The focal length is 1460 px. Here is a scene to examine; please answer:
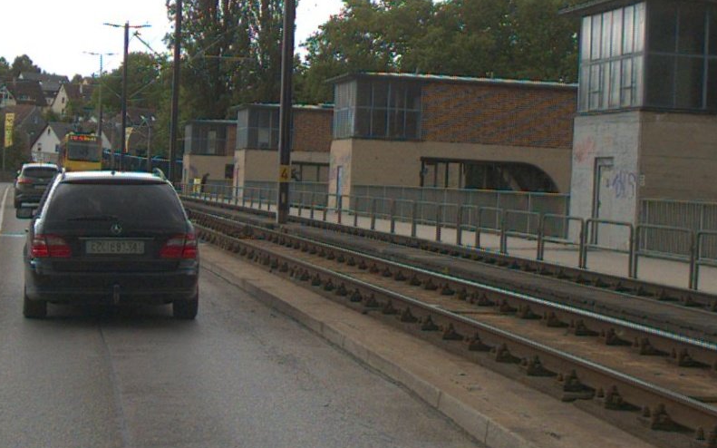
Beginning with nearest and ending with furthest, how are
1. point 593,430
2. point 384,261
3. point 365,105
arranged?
point 593,430, point 384,261, point 365,105

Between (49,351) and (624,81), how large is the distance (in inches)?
925

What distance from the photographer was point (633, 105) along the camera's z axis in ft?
108

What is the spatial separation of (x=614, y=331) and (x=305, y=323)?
2912mm

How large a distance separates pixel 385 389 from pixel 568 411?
1.40m

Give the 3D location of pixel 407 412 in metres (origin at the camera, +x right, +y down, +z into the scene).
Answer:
(0.31, 1.15, 9.53)

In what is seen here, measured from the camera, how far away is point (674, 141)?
3260 centimetres

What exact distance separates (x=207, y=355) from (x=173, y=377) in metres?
1.29

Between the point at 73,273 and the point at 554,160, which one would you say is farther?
the point at 554,160

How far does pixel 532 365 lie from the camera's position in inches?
439

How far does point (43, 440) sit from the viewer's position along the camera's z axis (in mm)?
8375

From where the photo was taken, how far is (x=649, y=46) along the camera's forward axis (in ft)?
118

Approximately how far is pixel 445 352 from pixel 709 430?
4.53m

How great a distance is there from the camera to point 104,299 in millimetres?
13546

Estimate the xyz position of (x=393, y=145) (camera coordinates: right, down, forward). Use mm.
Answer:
(1404, -3024, 59353)

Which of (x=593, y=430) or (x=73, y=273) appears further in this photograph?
(x=73, y=273)

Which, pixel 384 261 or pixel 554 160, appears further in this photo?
pixel 554 160

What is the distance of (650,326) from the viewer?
1454cm

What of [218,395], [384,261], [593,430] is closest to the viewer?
[593,430]

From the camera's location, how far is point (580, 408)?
9820 mm

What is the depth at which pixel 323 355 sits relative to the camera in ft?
40.1

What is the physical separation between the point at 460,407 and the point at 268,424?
1.26 metres

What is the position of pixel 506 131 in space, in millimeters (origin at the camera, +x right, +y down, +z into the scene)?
(5965, -3619, 60427)
